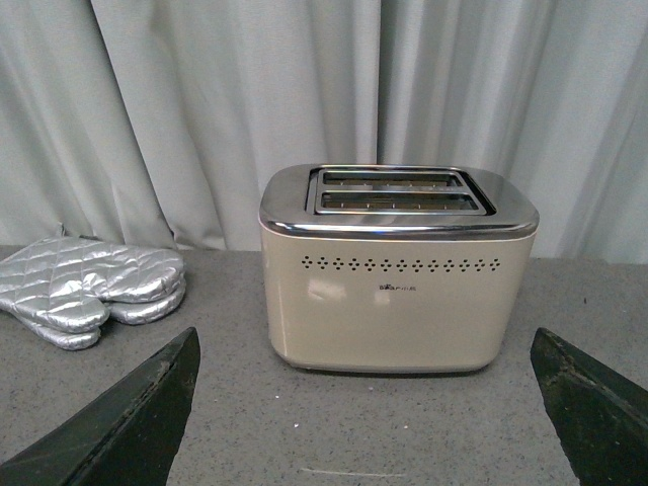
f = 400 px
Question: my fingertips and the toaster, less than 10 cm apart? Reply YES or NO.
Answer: NO.

